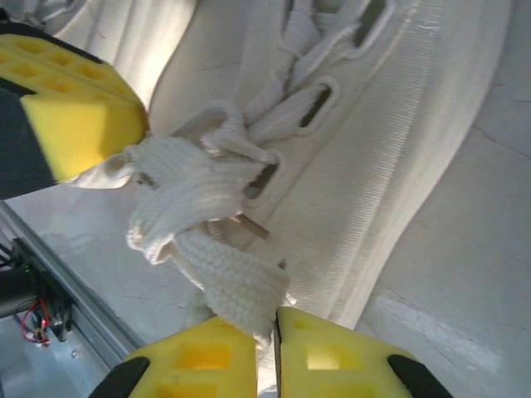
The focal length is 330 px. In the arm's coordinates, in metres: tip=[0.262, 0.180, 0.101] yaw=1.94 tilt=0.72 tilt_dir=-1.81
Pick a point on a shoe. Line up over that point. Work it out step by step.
Shoe: pixel (351, 115)
Spot straight below the gripper: (322, 288)
Offset right in the picture: about 0.009 m
Offset up in the picture: about 0.063 m
Picture right, in the arm's axes = (cos(yaw), sin(yaw)) = (cos(1.94), sin(1.94)) = (-0.361, 0.933)
Picture up, in the arm's axes = (-sin(yaw), cos(yaw)) = (-0.933, -0.361)
Move = offset right * picture right + offset up * picture up = 0.009 * (-0.361, 0.933) + 0.063 * (-0.933, -0.361) = (-0.062, -0.014) m
Target = tip + move = (0.262, 0.180) + (-0.062, -0.014) = (0.200, 0.166) m
Length of the move = sqrt((-0.062)^2 + (-0.014)^2) = 0.064 m
Lined up before moving (within 0.02 m)? 0.064 >= 0.02, so no
